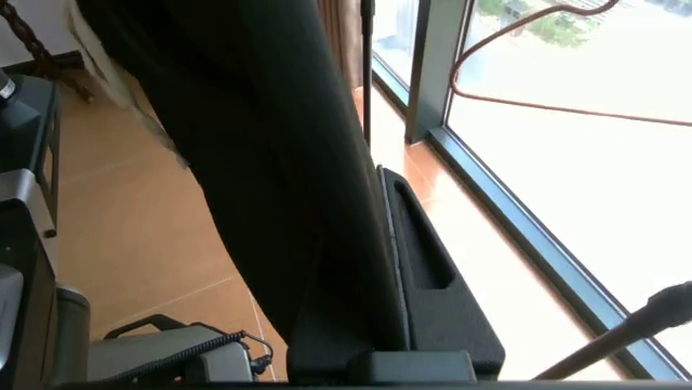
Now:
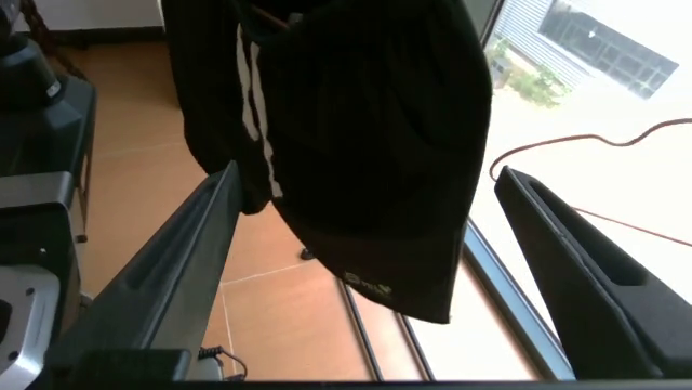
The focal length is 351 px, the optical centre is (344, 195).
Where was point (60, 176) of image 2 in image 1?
[18, 173]
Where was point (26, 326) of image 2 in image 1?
out of view
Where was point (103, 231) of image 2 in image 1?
[126, 238]
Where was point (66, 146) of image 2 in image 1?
[25, 145]
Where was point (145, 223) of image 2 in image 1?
[164, 225]
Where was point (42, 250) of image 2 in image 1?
[8, 249]
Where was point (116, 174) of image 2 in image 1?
[131, 183]
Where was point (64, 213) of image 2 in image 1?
[24, 210]
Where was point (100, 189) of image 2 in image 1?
[118, 198]
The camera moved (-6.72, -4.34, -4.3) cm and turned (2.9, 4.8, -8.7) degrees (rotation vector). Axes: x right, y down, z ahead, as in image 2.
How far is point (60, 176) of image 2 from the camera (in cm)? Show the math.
Match in image 1: (18, 173)
Lens distortion: too large to triangulate
Estimated depth ≈ 42.4 cm
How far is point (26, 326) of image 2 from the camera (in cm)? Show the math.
Match in image 1: out of view, so can't triangulate
Estimated depth ≈ 31.8 cm
